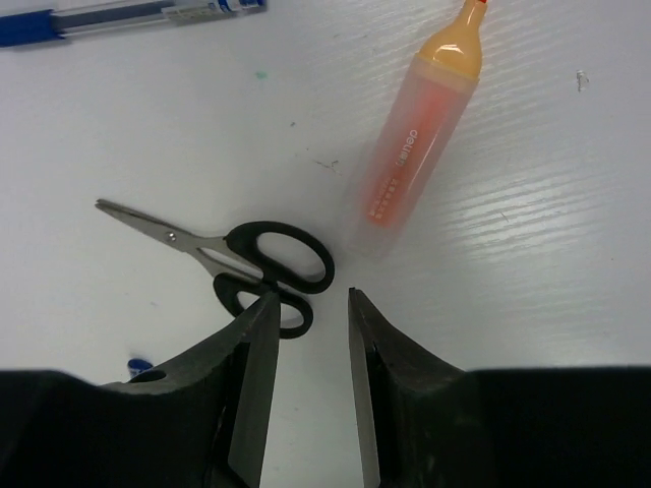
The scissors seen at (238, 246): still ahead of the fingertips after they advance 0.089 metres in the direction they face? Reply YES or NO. NO
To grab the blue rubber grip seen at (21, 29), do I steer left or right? Left
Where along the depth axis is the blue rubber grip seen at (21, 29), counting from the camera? 0.157 metres
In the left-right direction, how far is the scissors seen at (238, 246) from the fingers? 0.036 metres to the left
